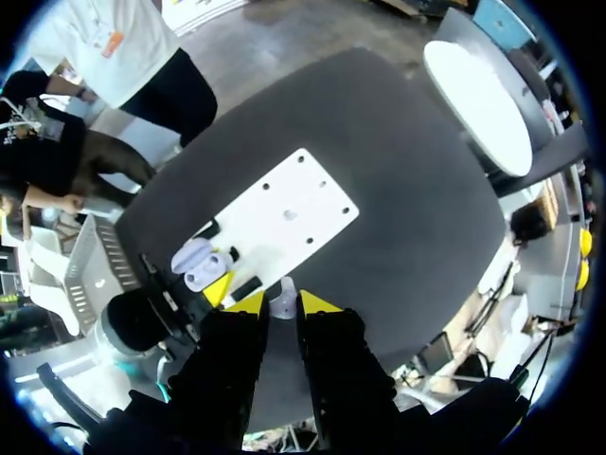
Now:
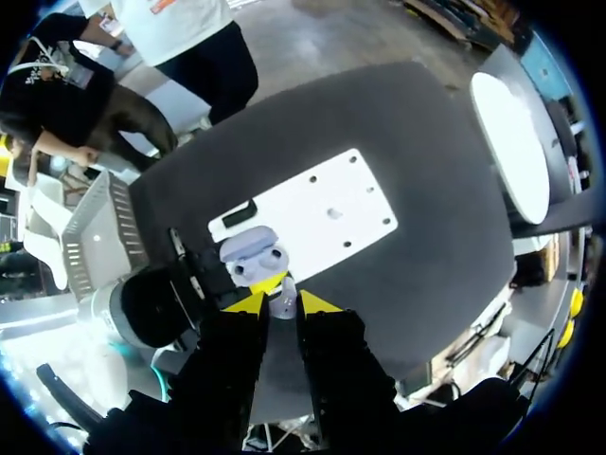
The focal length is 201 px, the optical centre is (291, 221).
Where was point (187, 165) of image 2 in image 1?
[157, 196]
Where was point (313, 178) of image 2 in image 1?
[266, 185]
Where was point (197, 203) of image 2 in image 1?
[171, 229]
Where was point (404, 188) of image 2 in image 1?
[360, 174]
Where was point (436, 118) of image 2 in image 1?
[386, 97]
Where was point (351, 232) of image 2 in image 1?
[311, 228]
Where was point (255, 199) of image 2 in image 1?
[216, 217]
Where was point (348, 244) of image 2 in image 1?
[311, 240]
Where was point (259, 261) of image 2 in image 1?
[203, 267]
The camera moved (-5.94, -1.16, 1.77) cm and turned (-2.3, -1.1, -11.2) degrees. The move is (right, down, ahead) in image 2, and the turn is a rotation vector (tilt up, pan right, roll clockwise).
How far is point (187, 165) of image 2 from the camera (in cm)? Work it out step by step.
Match in image 1: (157, 196)
Lens distortion: too large to triangulate
Depth ≈ 35.3 cm
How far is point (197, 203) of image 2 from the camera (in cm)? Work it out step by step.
Match in image 1: (171, 229)
Lens distortion: too large to triangulate
Depth ≈ 34.4 cm
